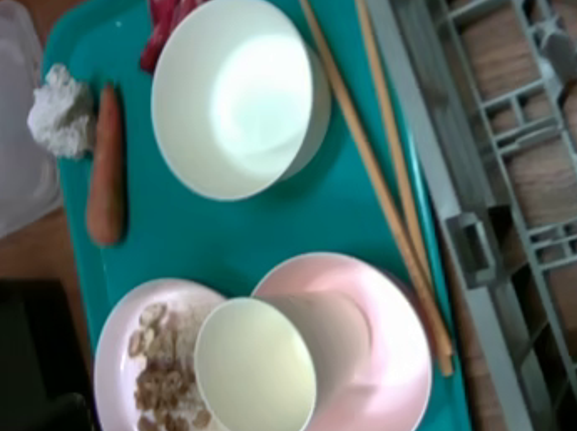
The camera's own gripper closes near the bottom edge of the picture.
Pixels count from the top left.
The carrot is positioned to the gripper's left.
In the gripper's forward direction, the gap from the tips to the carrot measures 0.307 m.
